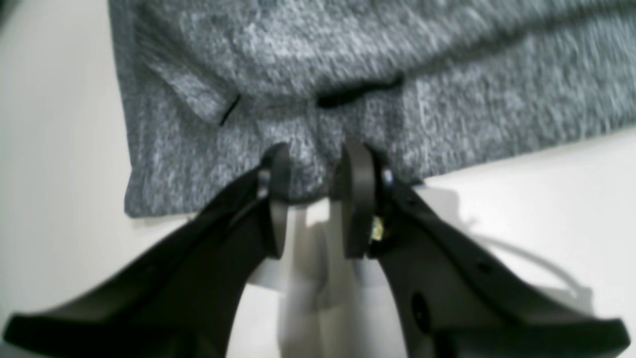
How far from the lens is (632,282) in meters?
0.094

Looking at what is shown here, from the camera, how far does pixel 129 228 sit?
0.160 meters

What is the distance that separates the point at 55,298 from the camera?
19.3 centimetres

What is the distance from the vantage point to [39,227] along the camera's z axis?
7.54 inches

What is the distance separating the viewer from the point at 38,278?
7.82 inches

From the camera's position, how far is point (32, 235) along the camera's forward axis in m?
0.196

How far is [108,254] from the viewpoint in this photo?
0.553 ft

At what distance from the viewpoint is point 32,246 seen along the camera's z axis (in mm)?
198
